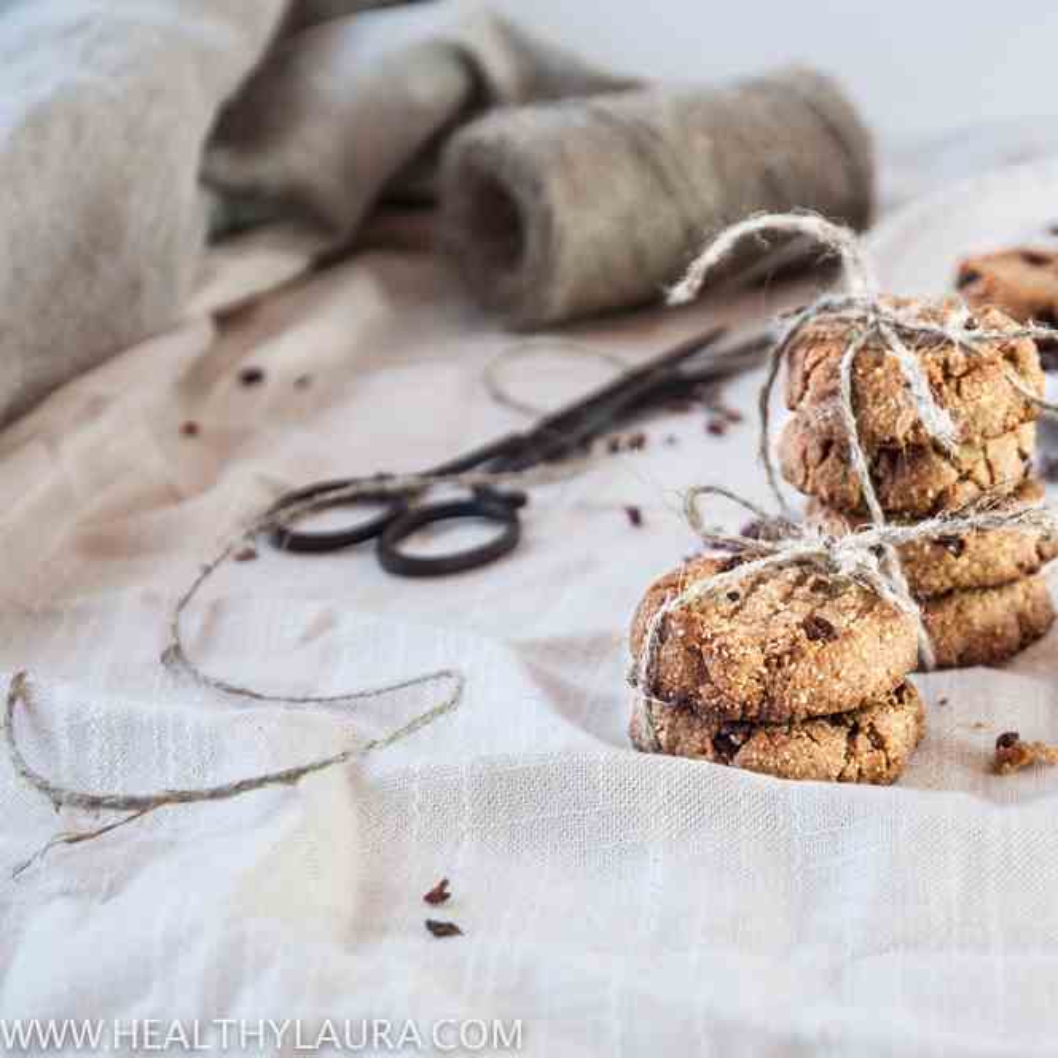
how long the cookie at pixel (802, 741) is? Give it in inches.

It's about 2.0 in long.

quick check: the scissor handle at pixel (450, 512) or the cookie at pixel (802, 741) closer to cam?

The cookie is nearer the lens.

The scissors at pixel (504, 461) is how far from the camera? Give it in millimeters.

592 mm.

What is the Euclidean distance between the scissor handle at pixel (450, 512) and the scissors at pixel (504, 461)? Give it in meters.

About 0.031 m apart.

